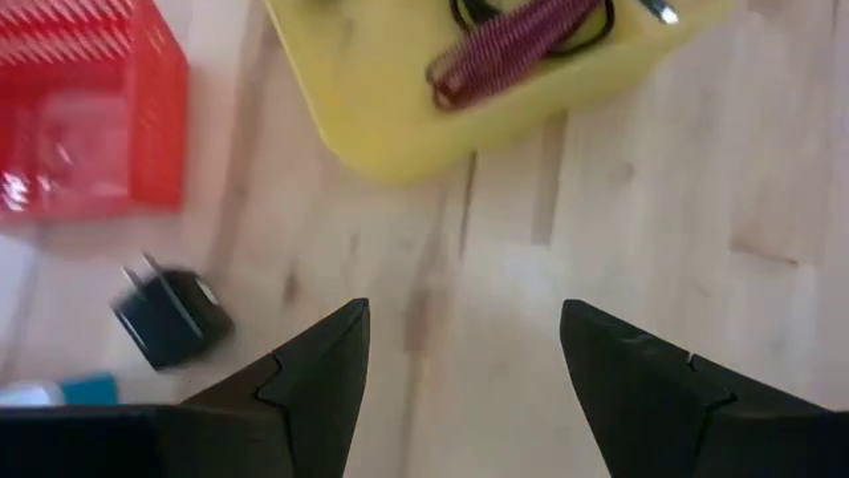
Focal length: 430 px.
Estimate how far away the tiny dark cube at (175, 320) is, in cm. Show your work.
Real span: about 4.7 cm
Endpoints: (142, 274), (201, 356)
Span in pixels = sqrt((201 - 142)^2 + (356 - 274)^2) = 101 px
Distance from the camera = focal length * real span / span in pixels = 430 * 4.7 / 101 = 20.0 cm
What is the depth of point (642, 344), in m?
0.079
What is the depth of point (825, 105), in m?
0.227
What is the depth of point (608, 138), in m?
0.230
